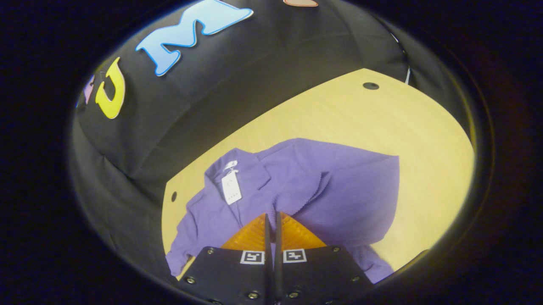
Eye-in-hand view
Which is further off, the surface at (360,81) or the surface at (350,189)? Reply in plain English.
Checking the surface at (360,81) against the surface at (350,189), the farther from the camera turns out to be the surface at (360,81).
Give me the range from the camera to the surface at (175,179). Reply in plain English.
The surface at (175,179) lies at roughly 520 mm from the camera.
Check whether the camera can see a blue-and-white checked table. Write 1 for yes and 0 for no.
0
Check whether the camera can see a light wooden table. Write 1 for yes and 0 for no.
1
